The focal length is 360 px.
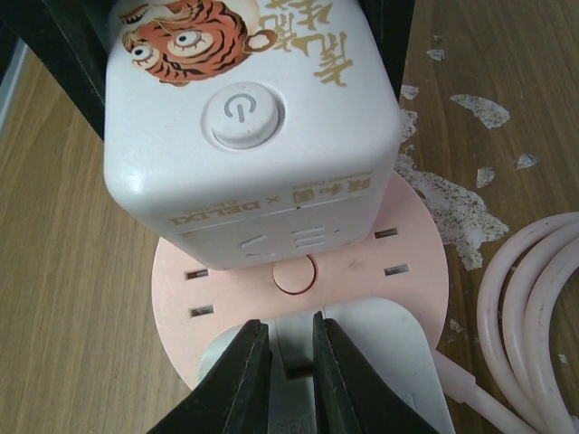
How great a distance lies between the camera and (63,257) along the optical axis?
0.175 metres

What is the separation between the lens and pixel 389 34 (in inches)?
2.90

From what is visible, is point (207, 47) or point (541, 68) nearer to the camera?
point (207, 47)

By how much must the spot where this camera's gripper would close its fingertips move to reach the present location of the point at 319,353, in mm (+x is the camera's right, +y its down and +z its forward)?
(6, -3, -18)

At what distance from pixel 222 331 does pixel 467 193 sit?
0.380ft

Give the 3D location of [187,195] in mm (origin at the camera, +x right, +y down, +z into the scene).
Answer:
(-18, -4, 63)

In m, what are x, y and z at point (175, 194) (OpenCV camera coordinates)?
(-0.020, -0.004, 0.062)

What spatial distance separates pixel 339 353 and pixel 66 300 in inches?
5.93

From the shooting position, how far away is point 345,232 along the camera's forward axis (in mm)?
95

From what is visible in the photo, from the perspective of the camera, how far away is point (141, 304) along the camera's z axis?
159mm

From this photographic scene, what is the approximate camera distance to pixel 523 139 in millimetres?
157

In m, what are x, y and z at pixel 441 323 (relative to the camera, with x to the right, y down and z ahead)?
(0.047, 0.032, 0.109)

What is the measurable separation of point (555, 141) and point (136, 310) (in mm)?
201

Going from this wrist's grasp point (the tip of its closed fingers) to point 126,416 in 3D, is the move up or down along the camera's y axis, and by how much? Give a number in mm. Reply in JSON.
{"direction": "down", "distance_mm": 48}

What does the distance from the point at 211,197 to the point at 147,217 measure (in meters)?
0.013

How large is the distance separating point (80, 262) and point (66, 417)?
6.7 cm

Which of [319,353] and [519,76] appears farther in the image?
[519,76]

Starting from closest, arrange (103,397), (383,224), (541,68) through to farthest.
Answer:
(383,224)
(103,397)
(541,68)

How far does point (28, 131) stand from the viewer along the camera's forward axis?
21.0 cm

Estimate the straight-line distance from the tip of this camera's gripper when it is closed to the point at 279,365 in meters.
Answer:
0.008

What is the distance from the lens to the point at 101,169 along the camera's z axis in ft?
0.624

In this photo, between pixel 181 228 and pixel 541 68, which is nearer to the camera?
pixel 181 228

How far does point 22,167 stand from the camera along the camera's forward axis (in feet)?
0.659

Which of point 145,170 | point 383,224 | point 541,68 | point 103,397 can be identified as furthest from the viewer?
point 541,68

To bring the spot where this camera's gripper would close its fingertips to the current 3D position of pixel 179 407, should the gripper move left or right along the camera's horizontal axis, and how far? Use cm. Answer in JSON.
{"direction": "left", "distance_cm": 1.8}

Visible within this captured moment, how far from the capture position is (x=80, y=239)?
177 mm
